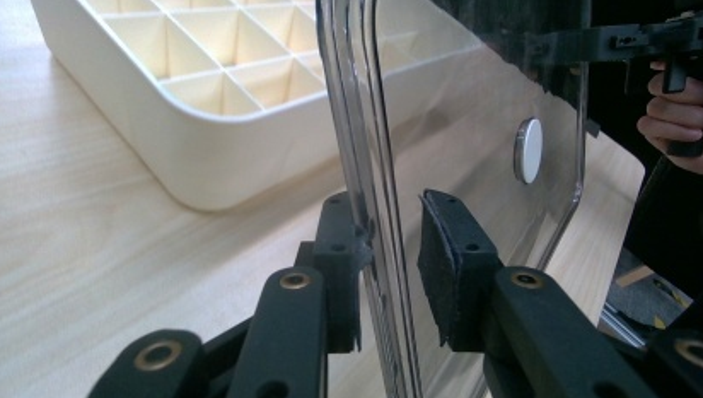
Find the depth of pixel (529, 127).
242 mm.
Kindly provide the distance between pixel (277, 118) and pixel (89, 58).
116 mm.
What distance separates pixel (89, 58) from the camera?
202 mm.
Please identify which of pixel (200, 17) and pixel (277, 260) is nearest the camera.
Pixel (277, 260).
